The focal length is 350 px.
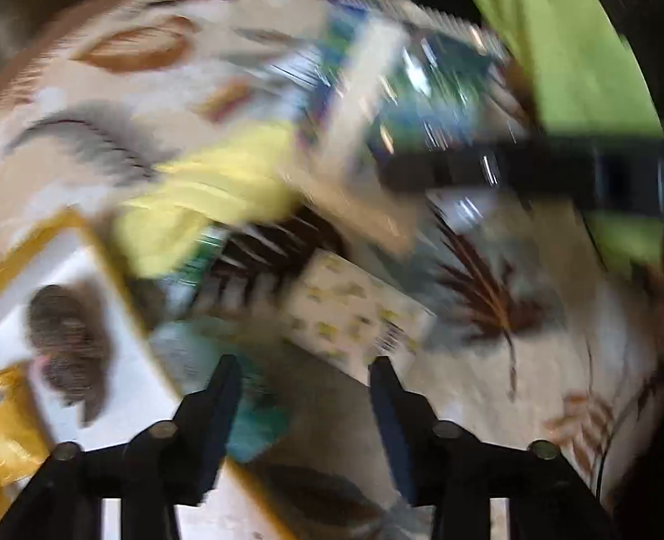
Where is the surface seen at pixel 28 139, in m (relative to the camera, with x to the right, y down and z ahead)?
(-0.289, -0.129, 0.217)

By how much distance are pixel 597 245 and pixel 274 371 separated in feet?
0.972

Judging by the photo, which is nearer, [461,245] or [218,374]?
[218,374]

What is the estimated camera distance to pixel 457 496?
0.057 metres

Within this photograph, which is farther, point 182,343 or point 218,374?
point 182,343

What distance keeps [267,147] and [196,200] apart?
46mm

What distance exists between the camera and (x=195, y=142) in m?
0.230

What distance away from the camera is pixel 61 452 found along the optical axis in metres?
0.059

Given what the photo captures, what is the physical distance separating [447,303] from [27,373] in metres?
0.289

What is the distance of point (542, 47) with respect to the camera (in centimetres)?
22.3

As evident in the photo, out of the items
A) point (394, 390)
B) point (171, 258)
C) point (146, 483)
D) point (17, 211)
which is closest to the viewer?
point (146, 483)

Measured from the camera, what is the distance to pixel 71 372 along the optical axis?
0.447 ft

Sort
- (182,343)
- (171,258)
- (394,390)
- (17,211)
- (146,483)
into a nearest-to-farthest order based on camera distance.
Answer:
(146,483) < (394,390) < (182,343) < (171,258) < (17,211)

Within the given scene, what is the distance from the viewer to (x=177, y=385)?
13.2cm

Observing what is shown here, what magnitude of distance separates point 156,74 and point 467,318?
32.8 cm

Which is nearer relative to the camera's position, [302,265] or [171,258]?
[171,258]

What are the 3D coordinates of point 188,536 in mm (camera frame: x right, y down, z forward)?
(-79, 153, 140)

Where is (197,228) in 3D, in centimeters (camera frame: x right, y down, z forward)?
(-7.0, -2.2, 16.9)

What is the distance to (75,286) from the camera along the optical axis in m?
0.180

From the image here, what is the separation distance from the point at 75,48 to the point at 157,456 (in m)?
0.447

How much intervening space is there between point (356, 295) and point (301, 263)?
44 mm

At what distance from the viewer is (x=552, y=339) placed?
0.701ft

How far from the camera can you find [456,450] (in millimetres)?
71
